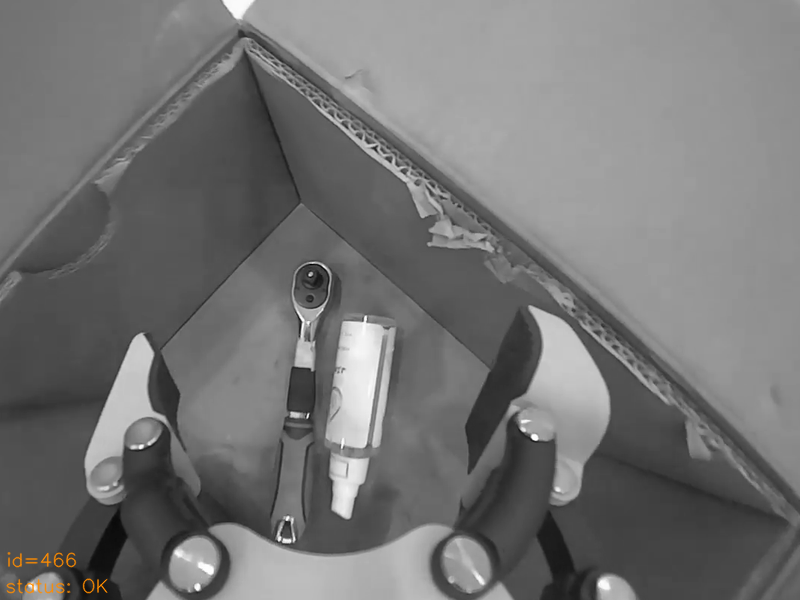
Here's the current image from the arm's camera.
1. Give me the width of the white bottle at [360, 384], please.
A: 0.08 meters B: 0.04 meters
B
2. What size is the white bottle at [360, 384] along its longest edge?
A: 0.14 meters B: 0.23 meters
A
